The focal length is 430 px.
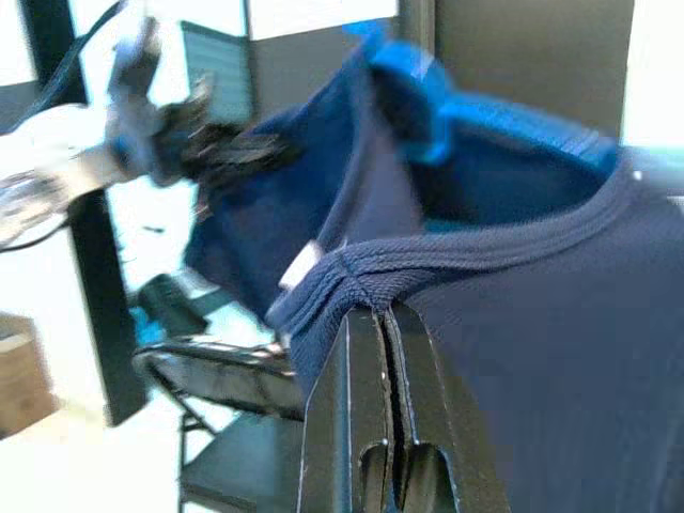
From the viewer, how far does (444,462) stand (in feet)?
0.204

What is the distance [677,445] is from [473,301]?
3.32 inches

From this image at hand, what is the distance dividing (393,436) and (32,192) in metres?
0.371

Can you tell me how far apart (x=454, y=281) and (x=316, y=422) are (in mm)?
55

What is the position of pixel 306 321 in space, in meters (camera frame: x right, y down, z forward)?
(-0.010, 0.018, 0.118)

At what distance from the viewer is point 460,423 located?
0.219 feet

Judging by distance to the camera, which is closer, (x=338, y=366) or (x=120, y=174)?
(x=338, y=366)

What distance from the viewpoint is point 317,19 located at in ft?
2.864

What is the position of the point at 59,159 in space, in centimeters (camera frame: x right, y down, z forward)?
(-22.5, -7.6, 33.3)

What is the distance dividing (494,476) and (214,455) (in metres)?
0.935

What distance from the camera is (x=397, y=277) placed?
10.3 cm

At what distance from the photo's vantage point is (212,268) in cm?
35.1

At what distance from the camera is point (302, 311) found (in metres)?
0.119

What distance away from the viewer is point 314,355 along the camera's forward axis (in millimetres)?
117

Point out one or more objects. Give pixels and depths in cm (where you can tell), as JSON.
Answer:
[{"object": "ribbed collar", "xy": [471, 250], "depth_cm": 11.2}, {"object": "blue hanger", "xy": [428, 106]}]

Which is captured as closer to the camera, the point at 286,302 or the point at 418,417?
the point at 418,417

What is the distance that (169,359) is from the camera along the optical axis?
79.0cm

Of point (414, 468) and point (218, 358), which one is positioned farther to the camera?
point (218, 358)
